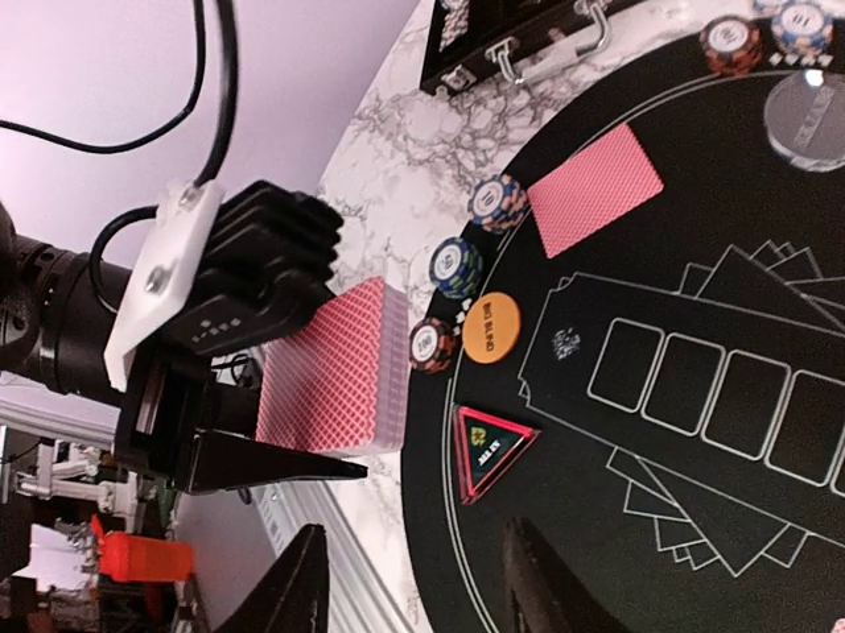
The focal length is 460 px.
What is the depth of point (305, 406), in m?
0.18
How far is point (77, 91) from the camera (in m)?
0.45
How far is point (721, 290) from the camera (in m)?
0.19
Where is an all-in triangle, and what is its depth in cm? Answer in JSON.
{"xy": [491, 442], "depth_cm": 27.4}
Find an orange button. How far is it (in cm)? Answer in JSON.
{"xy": [491, 329], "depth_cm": 30.3}
